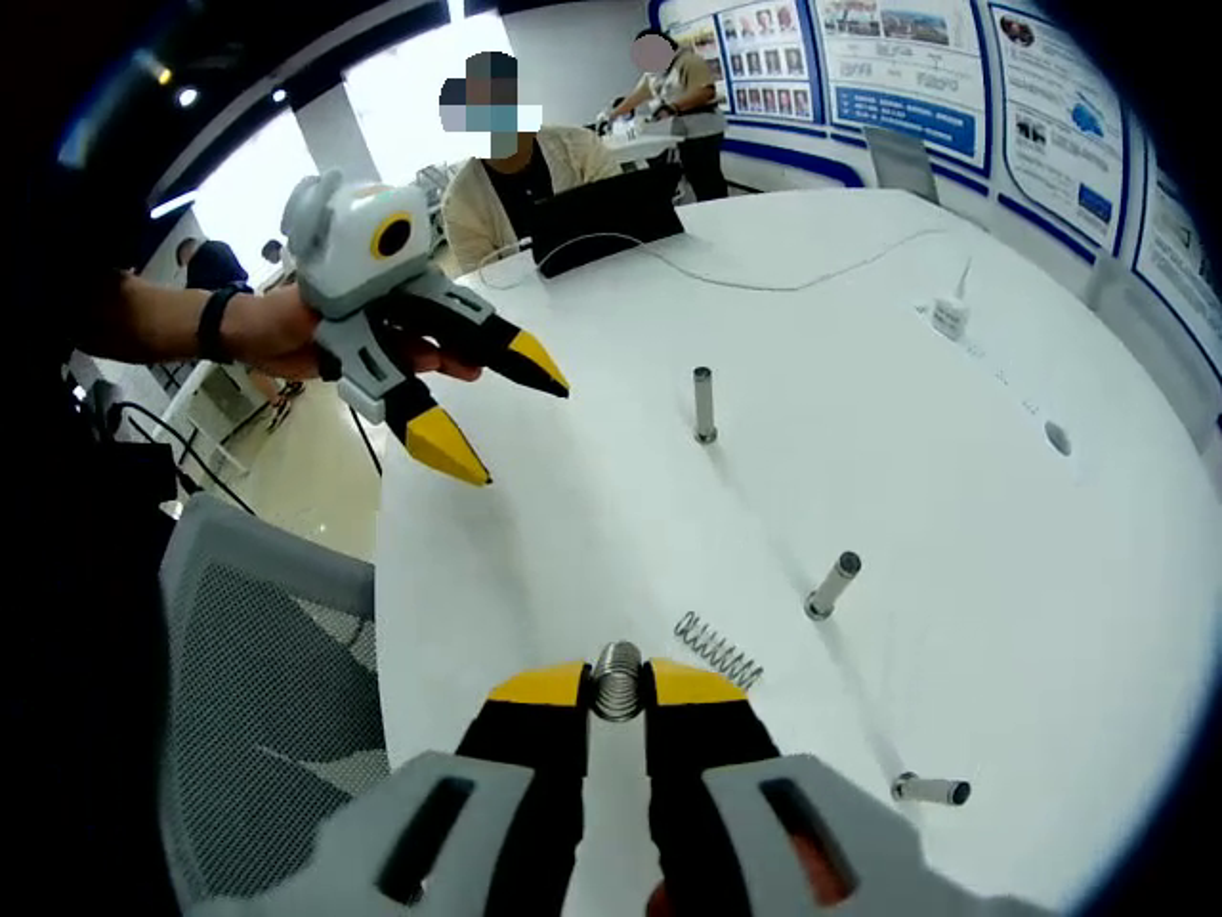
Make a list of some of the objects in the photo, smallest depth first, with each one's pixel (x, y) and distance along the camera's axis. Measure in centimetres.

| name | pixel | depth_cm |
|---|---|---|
| metal cylindrical post | [820, 604] | 17.9 |
| metal cylindrical post | [705, 430] | 26.8 |

